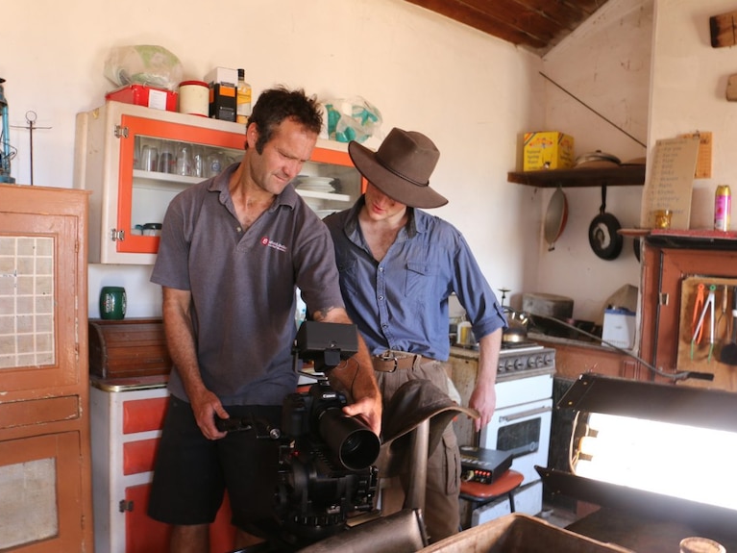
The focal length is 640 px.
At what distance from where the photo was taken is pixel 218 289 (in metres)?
1.81

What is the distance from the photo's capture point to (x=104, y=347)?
2.24 metres

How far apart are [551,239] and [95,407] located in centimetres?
320

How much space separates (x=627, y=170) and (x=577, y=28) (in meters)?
1.19

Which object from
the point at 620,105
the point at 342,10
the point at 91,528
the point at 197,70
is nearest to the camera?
the point at 91,528

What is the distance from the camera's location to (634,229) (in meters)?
3.40

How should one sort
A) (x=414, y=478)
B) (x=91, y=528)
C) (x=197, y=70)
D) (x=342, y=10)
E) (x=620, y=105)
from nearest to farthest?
1. (x=414, y=478)
2. (x=91, y=528)
3. (x=197, y=70)
4. (x=342, y=10)
5. (x=620, y=105)

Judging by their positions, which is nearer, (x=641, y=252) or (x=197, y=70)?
(x=197, y=70)

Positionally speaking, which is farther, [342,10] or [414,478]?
[342,10]

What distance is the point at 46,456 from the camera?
6.63 ft

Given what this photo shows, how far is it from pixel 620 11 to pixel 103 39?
319 centimetres

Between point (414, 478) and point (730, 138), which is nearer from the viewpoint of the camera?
point (414, 478)

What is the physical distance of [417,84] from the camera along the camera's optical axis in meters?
3.76

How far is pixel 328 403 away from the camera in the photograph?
1098mm

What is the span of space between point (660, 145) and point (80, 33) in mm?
2846

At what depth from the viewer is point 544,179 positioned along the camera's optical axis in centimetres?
431

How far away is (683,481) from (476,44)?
355cm

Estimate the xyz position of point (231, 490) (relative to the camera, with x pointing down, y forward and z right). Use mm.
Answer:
(623, 1854, -400)

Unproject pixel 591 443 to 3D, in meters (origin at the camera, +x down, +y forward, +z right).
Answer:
(0.30, 1.14, 0.40)

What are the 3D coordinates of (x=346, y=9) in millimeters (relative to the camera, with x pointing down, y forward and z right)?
(-1410, 3363, -117)

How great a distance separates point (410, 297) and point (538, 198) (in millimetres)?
2785

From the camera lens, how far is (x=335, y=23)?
332cm

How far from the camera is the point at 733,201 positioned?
3.19 meters
